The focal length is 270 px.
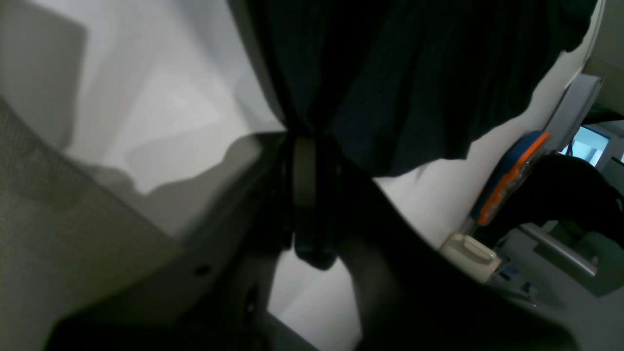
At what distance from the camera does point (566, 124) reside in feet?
1.942

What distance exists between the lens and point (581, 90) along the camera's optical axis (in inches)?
22.25

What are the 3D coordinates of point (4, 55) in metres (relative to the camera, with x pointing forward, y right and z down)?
(0.054, -0.064, -0.025)

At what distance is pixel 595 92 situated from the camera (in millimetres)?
567

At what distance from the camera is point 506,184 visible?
1.616 feet

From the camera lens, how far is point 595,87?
1.826ft

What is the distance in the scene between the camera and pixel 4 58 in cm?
5.4

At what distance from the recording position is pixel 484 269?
20.40 inches

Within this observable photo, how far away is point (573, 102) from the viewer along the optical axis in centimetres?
57.8

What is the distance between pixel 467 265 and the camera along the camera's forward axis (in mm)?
528
